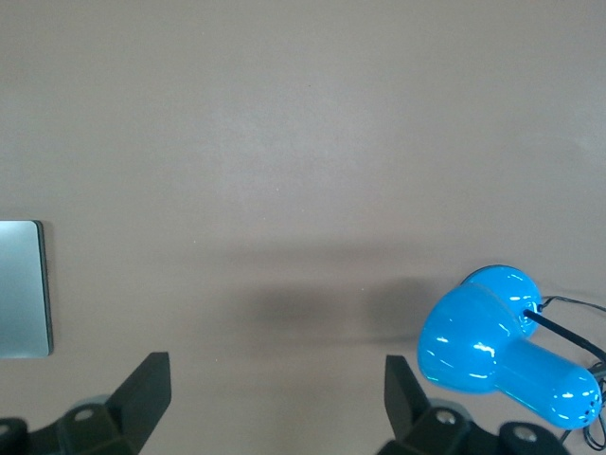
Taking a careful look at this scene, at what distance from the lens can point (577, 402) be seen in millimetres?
282

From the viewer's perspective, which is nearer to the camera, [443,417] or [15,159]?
[443,417]

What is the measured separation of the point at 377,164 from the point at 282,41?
0.225m

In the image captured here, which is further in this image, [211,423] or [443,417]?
[211,423]

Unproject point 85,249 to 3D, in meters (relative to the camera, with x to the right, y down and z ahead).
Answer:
(-0.334, 0.032, 0.552)

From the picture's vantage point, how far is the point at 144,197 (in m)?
0.546

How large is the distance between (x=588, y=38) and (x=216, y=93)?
55.2 centimetres

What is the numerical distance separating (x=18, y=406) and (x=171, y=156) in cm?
46.7

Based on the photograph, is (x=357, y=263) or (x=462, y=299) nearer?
(x=462, y=299)

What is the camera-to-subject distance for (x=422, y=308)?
578mm

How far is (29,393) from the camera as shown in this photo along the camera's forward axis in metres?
0.575

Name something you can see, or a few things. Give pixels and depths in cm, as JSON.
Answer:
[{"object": "blue lamp", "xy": [478, 339], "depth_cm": 33.6}]

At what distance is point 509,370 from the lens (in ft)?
1.038

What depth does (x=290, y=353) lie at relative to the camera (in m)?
0.580

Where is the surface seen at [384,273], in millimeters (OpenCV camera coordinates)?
(123, 69, 569)

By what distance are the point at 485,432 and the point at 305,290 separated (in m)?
0.468

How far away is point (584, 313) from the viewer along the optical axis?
0.585 m

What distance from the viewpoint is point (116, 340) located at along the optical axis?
0.570 metres
